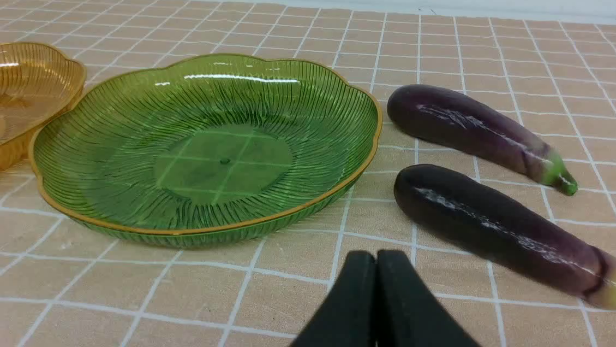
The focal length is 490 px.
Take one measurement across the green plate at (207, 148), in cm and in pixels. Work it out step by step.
Real size ≈ 23.9 cm
Opposite edges: (39, 190), (380, 111)
Size in pixels = √((380 − 39)² + (190 − 111)²) = 350 px
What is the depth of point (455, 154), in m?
0.423
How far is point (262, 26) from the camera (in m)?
0.670
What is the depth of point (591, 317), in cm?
28.7
